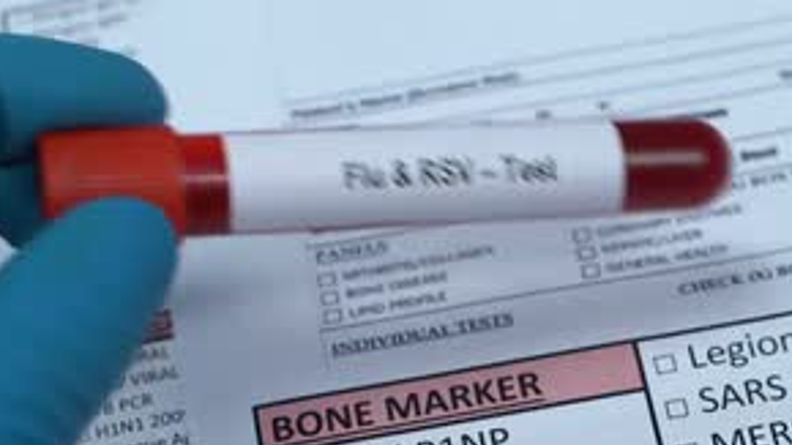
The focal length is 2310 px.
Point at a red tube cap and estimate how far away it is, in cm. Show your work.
Position in the image: (137, 173)
Edge pixels: (39, 156), (228, 187)
Size in pixels = sqrt((228 - 39)^2 + (187 - 156)^2) = 192 px
Physical size: about 2.2 cm
Distance = focal length * physical size / size in pixels = 2310 * 2.2 / 192 = 26.5 cm
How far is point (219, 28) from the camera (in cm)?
31.8
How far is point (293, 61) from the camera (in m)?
0.316
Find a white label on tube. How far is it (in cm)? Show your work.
Position in the image: (424, 176)
Edge pixels: (230, 181), (624, 167)
Size in pixels = sqrt((624 - 230)^2 + (181 - 167)^2) = 394 px
Physical size: about 4.7 cm
Distance = focal length * physical size / size in pixels = 2310 * 4.7 / 394 = 27.6 cm
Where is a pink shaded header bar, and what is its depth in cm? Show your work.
Position in the image: (449, 399)
Edge pixels: (260, 432), (637, 364)
Size in pixels = sqrt((637 - 260)^2 + (432 - 364)^2) = 383 px
Physical size: about 4.9 cm
Distance = focal length * physical size / size in pixels = 2310 * 4.9 / 383 = 29.6 cm
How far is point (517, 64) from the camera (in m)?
0.314
